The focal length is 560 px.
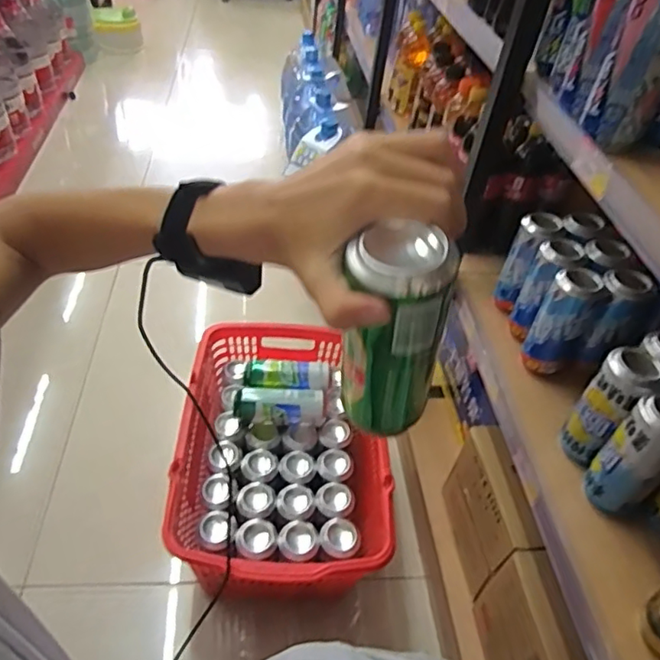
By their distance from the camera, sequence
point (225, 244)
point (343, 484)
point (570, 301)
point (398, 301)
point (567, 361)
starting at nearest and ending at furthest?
1. point (398, 301)
2. point (225, 244)
3. point (570, 301)
4. point (567, 361)
5. point (343, 484)

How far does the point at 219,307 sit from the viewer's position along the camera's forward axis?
4.982ft

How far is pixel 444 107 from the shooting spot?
43.39 inches

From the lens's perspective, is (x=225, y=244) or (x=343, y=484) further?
(x=343, y=484)

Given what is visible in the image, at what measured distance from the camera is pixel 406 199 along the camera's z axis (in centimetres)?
32.6

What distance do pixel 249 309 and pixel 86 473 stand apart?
0.58m

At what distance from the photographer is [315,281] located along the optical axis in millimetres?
333

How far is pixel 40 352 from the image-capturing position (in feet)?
4.56

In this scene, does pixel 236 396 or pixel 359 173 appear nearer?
pixel 359 173

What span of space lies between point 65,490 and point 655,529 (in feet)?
3.32

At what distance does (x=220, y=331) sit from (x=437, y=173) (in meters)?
0.81

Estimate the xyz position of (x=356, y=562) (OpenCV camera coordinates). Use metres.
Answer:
(0.037, 0.327, 0.799)

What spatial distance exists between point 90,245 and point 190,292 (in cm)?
103.6

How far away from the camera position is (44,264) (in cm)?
44.8

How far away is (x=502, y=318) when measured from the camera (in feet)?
3.02

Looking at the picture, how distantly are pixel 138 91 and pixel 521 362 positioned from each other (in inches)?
90.71

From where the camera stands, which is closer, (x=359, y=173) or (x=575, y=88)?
(x=359, y=173)

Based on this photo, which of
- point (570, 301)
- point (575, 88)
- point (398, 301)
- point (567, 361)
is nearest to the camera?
point (398, 301)

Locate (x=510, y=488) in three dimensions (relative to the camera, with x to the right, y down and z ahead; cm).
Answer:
(26.5, 23.2, 84.5)

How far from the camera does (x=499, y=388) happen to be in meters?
0.82

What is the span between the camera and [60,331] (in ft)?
4.63

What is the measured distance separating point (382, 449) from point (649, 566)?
0.40 metres

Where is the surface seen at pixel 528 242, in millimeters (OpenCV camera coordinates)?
(292, -130, 840)
